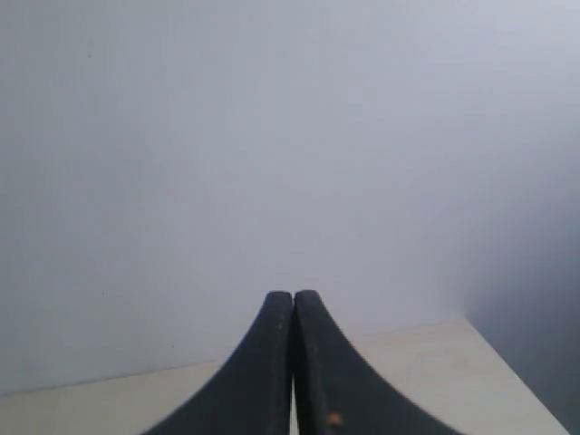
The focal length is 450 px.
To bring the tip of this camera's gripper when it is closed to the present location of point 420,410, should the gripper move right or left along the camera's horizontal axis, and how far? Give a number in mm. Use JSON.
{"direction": "right", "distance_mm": 18}

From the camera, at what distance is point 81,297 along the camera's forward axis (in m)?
0.700

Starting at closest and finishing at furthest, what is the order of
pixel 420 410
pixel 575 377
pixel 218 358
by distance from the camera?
1. pixel 420 410
2. pixel 218 358
3. pixel 575 377

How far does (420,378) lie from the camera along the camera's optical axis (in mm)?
708

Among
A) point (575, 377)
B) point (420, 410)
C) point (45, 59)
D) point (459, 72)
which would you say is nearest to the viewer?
point (420, 410)

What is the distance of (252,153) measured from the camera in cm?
64.1

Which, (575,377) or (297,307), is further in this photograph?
(575,377)

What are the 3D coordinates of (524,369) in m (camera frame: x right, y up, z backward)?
(0.472, -0.338, -0.901)

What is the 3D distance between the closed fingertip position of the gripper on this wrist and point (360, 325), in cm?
72.0

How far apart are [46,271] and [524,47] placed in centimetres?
76.3

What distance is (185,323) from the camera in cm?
75.0

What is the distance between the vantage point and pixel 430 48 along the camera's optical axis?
0.614 m

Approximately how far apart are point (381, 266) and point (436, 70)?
1.066 feet

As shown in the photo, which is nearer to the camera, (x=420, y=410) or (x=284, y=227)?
(x=420, y=410)

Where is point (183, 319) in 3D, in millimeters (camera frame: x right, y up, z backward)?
(-174, -198, -745)

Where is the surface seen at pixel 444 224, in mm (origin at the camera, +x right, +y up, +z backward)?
(257, -40, -738)

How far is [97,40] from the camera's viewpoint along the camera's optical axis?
1.807ft

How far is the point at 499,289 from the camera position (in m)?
0.810

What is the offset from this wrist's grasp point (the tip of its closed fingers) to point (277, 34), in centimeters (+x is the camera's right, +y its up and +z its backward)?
(-1.5, 24.7, -45.8)

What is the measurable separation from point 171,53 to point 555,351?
0.893m

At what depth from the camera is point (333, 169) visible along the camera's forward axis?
0.670 meters

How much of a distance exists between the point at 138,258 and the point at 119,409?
24.2cm

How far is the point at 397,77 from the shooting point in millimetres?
625

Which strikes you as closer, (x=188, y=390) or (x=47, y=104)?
(x=47, y=104)

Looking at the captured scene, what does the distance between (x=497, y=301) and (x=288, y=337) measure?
834 millimetres

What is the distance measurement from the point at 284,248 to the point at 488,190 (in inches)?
13.46

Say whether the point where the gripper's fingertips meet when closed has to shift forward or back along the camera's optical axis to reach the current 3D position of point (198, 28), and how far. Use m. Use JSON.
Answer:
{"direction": "forward", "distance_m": 0.442}
